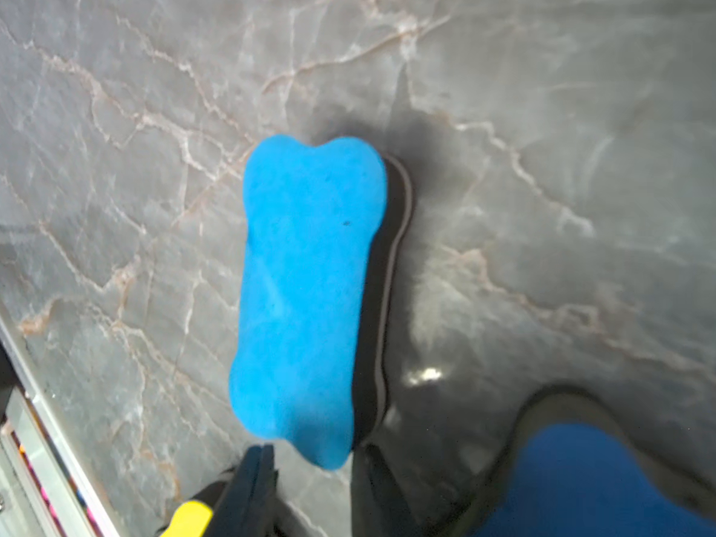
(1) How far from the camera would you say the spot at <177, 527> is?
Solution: 12.3 centimeters.
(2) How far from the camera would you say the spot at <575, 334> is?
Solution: 9.1 centimeters.
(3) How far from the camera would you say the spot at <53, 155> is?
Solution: 16.8 centimeters.
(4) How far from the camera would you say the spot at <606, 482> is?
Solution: 7.6 centimeters.
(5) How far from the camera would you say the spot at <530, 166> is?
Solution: 9.1 centimeters.
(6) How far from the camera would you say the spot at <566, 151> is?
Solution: 8.8 centimeters.
